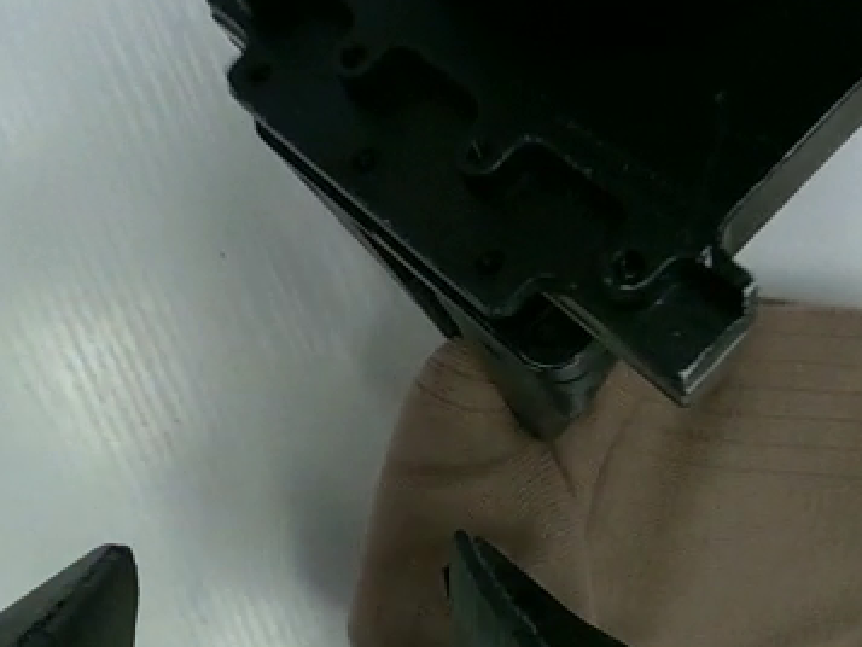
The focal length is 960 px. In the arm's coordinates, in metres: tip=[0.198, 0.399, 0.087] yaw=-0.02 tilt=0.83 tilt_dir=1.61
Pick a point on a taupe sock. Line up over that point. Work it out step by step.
Taupe sock: at (858, 527)
Where the gripper would land: (317, 517)
Error right in the image ≈ 0.107 m
Error up in the image ≈ -0.001 m
Image right, in the arm's axes = (cos(yaw), sin(yaw)) = (cos(-0.02), sin(-0.02)) = (1.000, -0.020)
Image up, in the arm's axes = (-sin(yaw), cos(yaw)) = (0.020, 1.000)
Move = error right * image right + error up * image up = 0.107 * (1.000, -0.020) + (-0.001) * (0.020, 1.000) = (0.107, -0.003) m
Target = tip + move = (0.198, 0.399) + (0.107, -0.003) = (0.305, 0.396) m
Length of the move = sqrt(0.107^2 + (-0.003)^2) = 0.107 m
Lined up before the move (within 0.02 m)? 0.107 >= 0.02, so no
